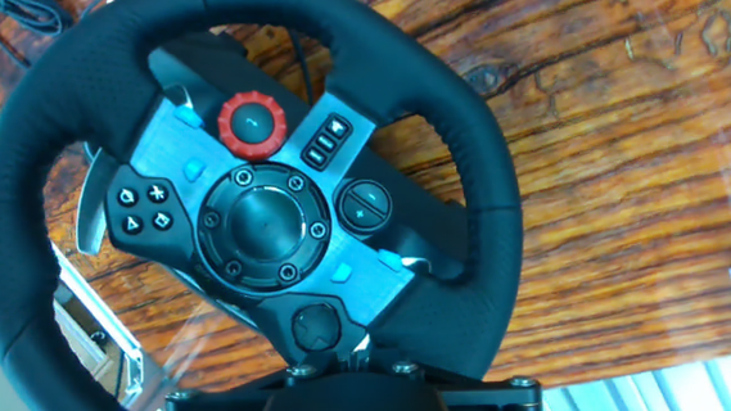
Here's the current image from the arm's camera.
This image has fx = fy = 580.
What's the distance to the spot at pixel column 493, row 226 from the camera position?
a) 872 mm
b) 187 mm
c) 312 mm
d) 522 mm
c
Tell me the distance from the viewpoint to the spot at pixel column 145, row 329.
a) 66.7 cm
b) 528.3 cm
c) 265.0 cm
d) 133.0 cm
a
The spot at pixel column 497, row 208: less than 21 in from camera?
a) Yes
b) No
a
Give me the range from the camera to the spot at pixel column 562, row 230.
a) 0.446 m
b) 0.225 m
a
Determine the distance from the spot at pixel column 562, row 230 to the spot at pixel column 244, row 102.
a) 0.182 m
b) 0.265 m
b
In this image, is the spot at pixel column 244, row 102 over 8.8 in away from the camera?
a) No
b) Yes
b
